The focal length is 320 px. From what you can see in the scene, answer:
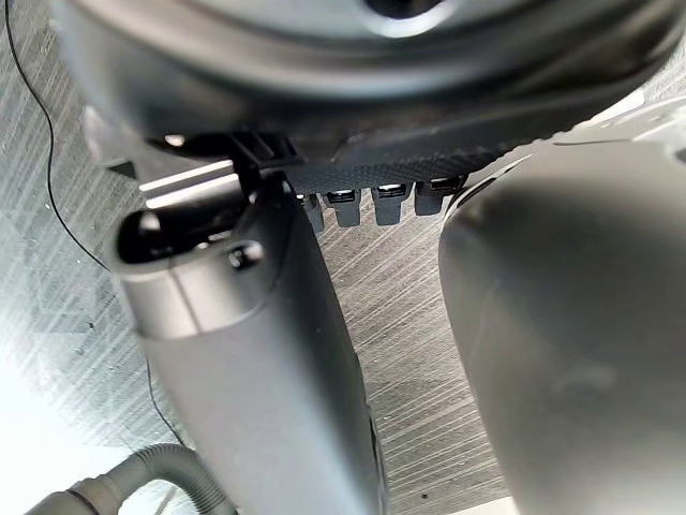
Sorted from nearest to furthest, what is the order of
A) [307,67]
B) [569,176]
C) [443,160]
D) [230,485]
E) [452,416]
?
[307,67] → [230,485] → [443,160] → [569,176] → [452,416]

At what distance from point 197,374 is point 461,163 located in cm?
8.2

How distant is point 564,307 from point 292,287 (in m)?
0.088

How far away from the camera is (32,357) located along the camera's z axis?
1028 millimetres

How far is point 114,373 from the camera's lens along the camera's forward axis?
3.109 ft

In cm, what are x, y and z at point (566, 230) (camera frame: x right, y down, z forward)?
(7.7, -1.1, 11.5)

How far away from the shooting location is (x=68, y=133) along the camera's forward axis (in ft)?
2.379

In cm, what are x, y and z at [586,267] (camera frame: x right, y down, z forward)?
(7.5, 0.2, 10.2)

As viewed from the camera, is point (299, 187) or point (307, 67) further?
point (299, 187)

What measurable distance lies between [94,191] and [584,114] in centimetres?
96.0

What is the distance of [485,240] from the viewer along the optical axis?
5.25 inches

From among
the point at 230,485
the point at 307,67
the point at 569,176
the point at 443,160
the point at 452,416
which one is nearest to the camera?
the point at 307,67

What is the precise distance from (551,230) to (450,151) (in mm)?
76

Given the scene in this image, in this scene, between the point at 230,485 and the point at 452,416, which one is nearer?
the point at 230,485

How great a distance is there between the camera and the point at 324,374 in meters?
0.062

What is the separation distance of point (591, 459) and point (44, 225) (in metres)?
1.167

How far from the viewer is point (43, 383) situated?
3.442 ft

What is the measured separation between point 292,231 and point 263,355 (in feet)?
0.074

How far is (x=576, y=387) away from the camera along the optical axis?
0.293 feet

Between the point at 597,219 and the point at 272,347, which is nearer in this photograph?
the point at 272,347

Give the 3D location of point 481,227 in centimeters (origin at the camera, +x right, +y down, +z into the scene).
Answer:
(5.7, -1.5, 13.9)

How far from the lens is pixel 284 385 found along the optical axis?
5.7 centimetres

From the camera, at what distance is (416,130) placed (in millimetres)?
56
